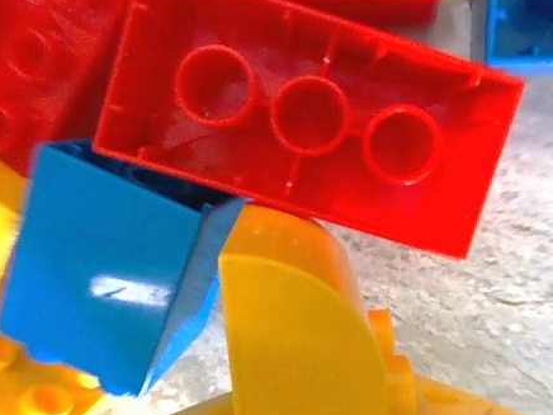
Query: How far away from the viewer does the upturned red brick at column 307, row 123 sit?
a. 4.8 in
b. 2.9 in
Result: b
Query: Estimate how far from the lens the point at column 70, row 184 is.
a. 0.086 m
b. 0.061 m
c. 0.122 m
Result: a
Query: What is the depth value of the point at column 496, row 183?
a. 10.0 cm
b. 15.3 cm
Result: a
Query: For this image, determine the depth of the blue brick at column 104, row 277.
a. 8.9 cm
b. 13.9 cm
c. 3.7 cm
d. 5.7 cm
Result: a
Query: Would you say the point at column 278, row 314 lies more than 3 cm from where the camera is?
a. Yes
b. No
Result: a
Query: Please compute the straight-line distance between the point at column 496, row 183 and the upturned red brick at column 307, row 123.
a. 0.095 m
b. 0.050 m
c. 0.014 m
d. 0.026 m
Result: b
